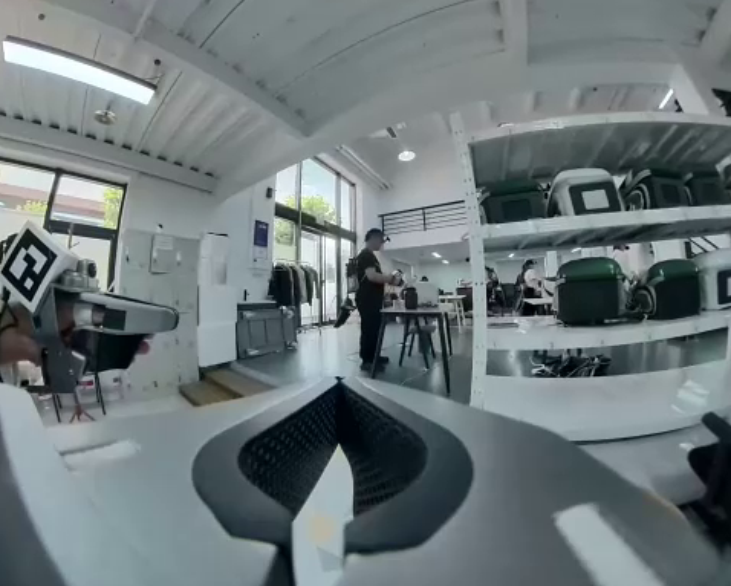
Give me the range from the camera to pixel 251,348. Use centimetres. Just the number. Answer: 296.8
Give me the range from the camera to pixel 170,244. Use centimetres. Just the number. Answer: 203.6
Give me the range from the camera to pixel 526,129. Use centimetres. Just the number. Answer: 70.3
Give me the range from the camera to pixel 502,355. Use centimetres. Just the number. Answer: 281.4
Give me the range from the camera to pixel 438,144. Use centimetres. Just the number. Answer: 591.9
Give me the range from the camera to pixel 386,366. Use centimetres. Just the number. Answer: 264.6
